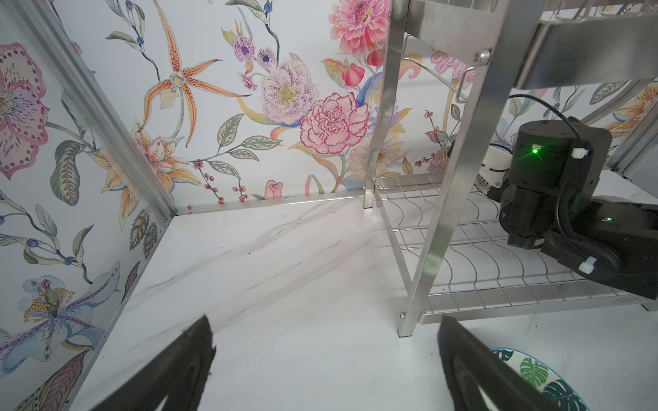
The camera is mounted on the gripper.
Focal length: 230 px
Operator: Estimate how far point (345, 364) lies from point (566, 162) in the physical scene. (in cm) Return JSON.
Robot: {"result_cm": 34.8}
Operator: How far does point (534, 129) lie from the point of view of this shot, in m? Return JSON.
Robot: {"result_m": 0.257}
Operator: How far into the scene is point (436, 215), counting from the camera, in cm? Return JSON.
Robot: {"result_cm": 20.1}
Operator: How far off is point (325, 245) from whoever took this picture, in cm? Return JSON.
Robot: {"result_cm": 47.8}
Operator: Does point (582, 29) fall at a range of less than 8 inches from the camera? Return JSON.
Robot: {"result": true}
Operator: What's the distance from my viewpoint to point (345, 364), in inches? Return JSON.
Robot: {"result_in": 12.9}
